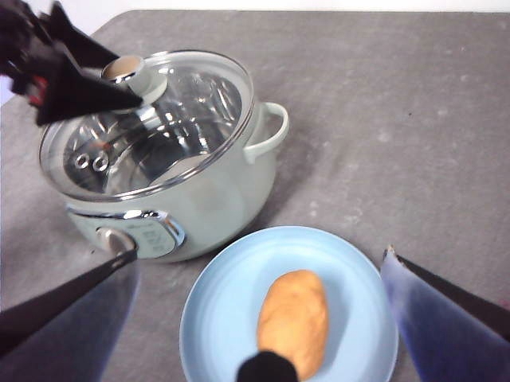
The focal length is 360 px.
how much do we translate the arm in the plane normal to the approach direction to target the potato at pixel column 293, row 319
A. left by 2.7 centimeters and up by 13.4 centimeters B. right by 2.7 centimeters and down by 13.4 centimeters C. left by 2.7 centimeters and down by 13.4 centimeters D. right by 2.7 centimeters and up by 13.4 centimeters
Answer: B
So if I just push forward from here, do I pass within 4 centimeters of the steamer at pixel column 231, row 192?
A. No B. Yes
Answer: A
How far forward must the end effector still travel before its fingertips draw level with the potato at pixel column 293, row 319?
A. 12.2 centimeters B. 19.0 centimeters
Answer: A
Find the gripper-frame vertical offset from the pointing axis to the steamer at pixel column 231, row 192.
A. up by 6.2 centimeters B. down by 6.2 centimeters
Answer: B
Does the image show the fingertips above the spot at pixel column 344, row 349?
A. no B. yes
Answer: B
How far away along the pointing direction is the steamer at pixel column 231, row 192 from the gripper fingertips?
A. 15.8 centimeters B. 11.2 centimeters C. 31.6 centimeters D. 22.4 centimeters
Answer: D
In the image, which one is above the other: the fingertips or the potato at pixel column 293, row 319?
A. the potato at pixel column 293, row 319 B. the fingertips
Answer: B
